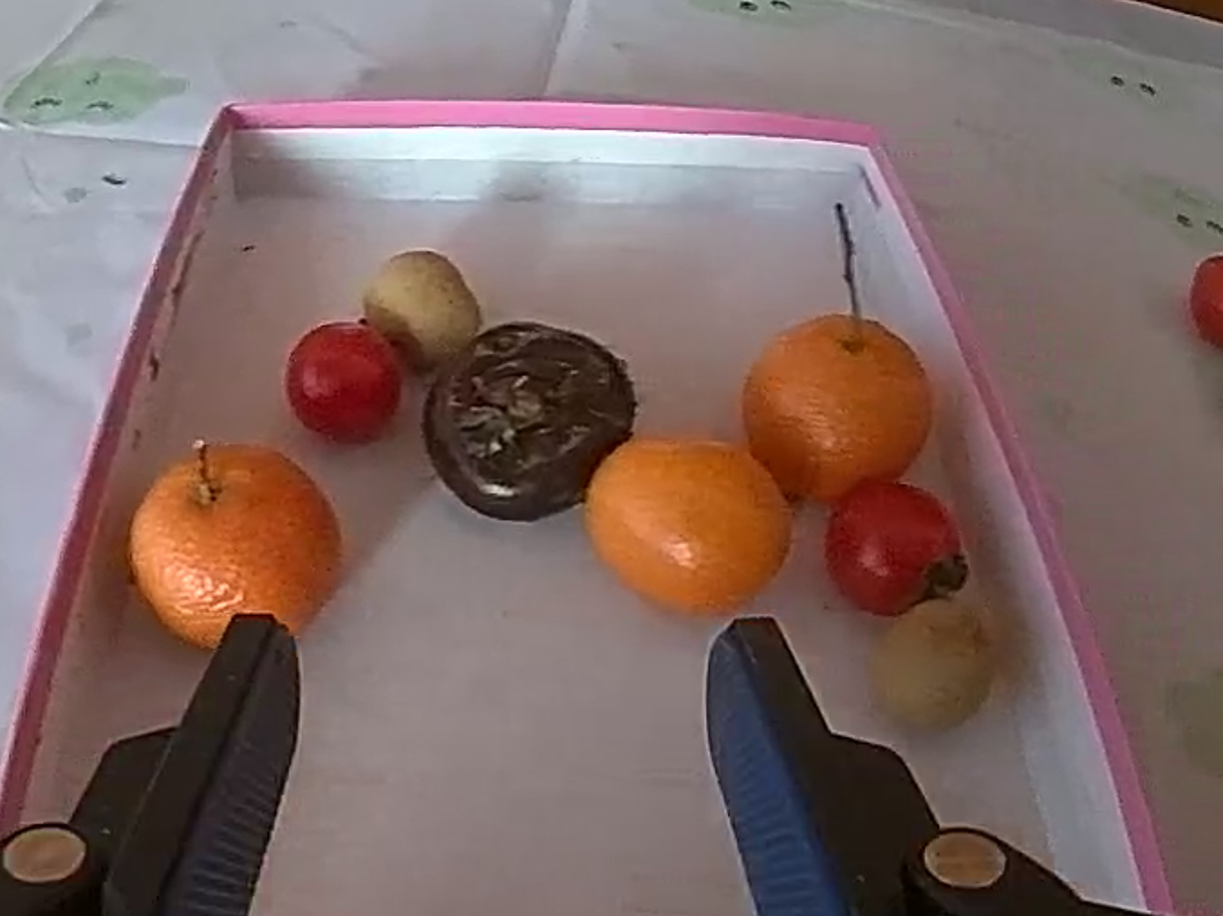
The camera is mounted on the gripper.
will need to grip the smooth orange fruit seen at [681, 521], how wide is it Around 1.5 in
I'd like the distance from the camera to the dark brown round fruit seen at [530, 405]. Around 8.8 in
